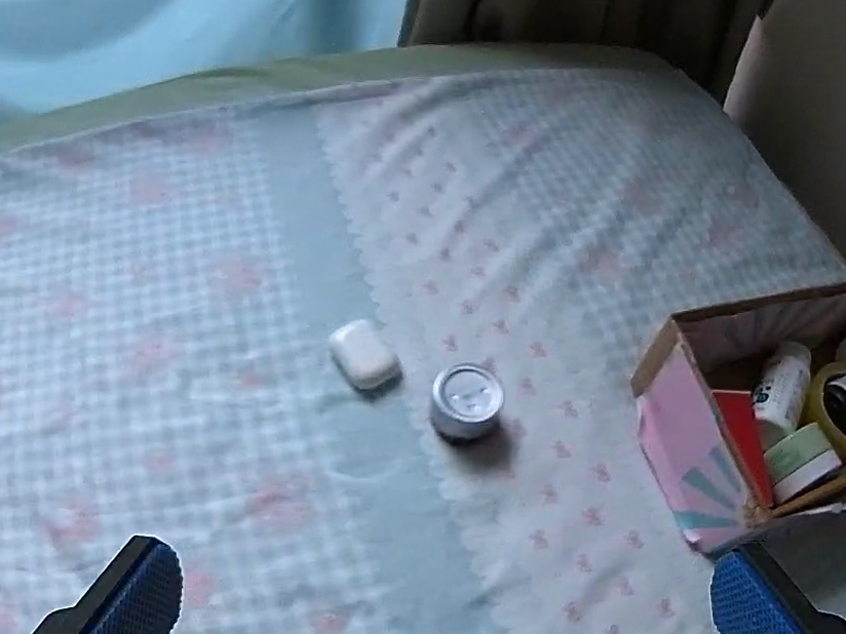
(1) Suppose the fingers open to 4 inches. Is the small round silver tin seen at (467, 402) narrow enough to slip between them?
A) No
B) Yes
Solution: B
(2) Would a person carrying the small round silver tin seen at (467, 402) over to the cardboard box seen at (686, 457) have to move it toward the right or the left side of the photo?
A) right
B) left
Solution: A
(3) Across the image, toward the cardboard box seen at (686, 457), which way does the white earbud case seen at (364, 354) need to go? Left or right?
A) left
B) right
Solution: B
(4) which way does the cardboard box seen at (686, 457) move in the image to get to the white earbud case seen at (364, 354), up or down?
A) up
B) down
Solution: A
